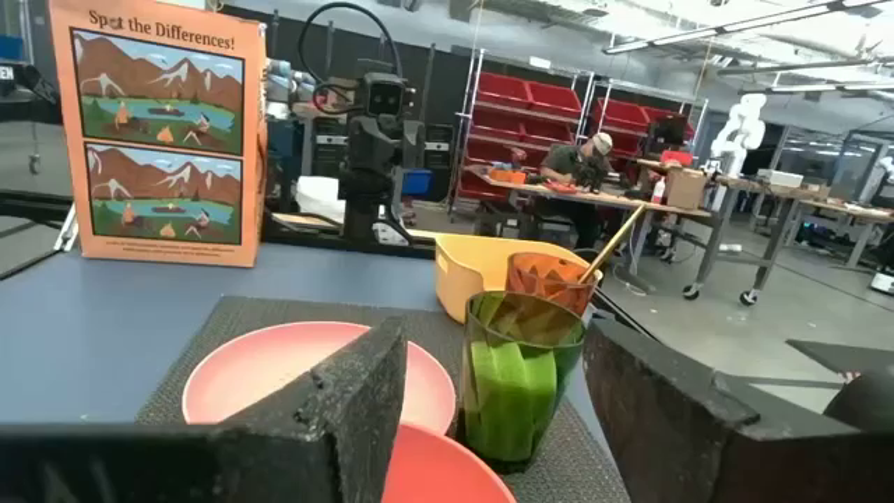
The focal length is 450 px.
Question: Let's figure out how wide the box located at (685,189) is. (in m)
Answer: Roughly 0.253 metres.

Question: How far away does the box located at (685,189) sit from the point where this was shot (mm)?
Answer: Roughly 3240 millimetres.

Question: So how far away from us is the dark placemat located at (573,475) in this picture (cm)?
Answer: Roughly 33.3 centimetres.

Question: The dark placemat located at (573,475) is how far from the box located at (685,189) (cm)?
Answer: Roughly 338.5 centimetres.

